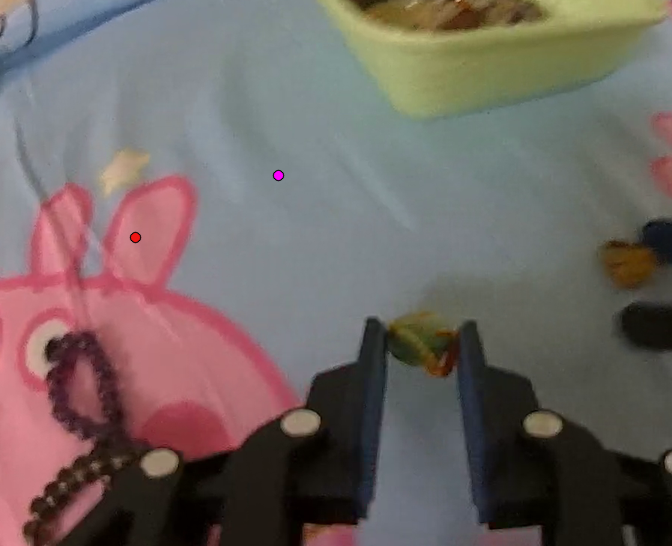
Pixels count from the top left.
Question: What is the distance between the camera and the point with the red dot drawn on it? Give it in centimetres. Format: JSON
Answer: {"value_cm": 17.6}

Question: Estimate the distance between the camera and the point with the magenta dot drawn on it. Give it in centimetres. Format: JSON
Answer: {"value_cm": 18.7}

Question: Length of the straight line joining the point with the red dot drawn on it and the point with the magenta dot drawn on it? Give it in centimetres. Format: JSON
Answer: {"value_cm": 6.5}

